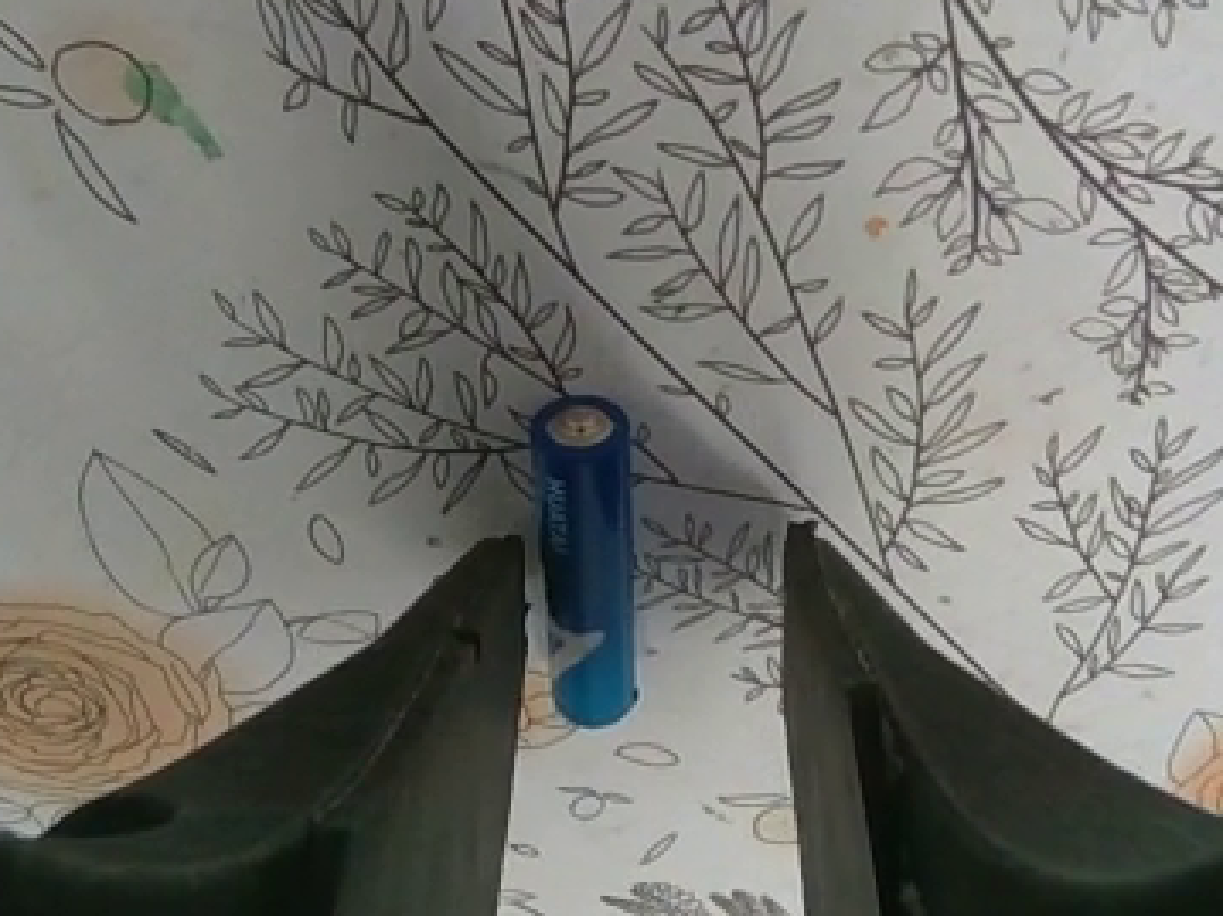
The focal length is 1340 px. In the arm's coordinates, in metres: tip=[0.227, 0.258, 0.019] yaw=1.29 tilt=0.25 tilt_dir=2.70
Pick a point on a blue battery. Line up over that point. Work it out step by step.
Blue battery: pixel (584, 437)
Where the gripper would land: (651, 534)
Error right in the image ≈ -0.007 m
Error up in the image ≈ 0.020 m
Image right, in the arm's axes = (cos(yaw), sin(yaw)) = (cos(1.29), sin(1.29)) = (0.277, 0.961)
Image up, in the arm's axes = (-sin(yaw), cos(yaw)) = (-0.961, 0.277)
Move = error right * image right + error up * image up = -0.007 * (0.277, 0.961) + 0.020 * (-0.961, 0.277) = (-0.021, -0.001) m
Goal = tip + move = (0.227, 0.258) + (-0.021, -0.001) = (0.206, 0.257) m
Length of the move = sqrt((-0.021)^2 + (-0.001)^2) = 0.021 m
Already lined up (within 0.02 m)? 0.021 >= 0.02, so no
